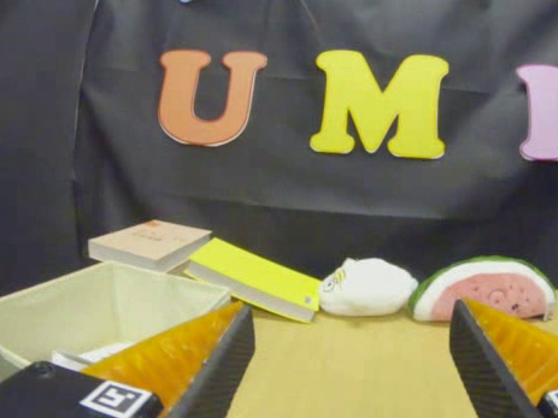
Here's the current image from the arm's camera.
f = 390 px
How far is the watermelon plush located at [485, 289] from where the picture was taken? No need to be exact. 654 mm
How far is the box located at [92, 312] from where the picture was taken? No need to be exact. 478 mm
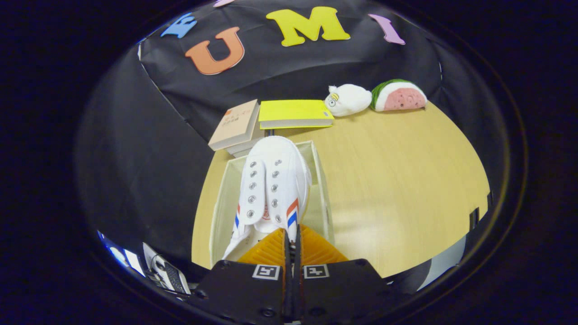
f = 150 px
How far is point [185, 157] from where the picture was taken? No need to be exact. 743 mm
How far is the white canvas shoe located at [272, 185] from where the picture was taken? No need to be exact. 153 mm
